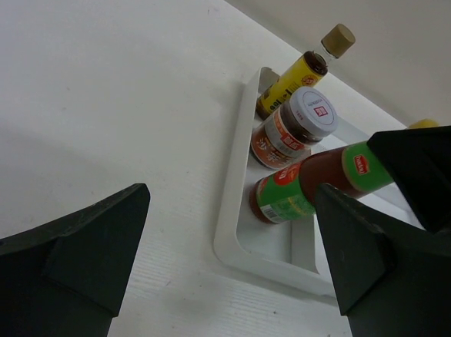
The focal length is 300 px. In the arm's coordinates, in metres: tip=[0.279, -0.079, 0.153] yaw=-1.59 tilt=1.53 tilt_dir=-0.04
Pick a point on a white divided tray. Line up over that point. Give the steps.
White divided tray: pixel (284, 252)
Where the gripper would land: (139, 264)
Gap right in the image ≈ 0.152 m
Gap up in the image ≈ 0.037 m
Image right, in the arm's axes = (cos(yaw), sin(yaw)) = (cos(-1.59), sin(-1.59)) = (-0.019, -1.000)
Image up, in the arm's axes = (-sin(yaw), cos(yaw)) = (1.000, -0.019)
Move = gap right × image right + gap up × image up = 0.152 × (-0.019, -1.000) + 0.037 × (1.000, -0.019) = (0.034, -0.153) m
New position = tip + move = (0.279, -0.079) + (0.034, -0.153) = (0.313, -0.232) m
Length of the move = √(0.034² + (-0.153)²) = 0.157 m
Lined up already (within 0.02 m)? 0.157 ≥ 0.02, so no
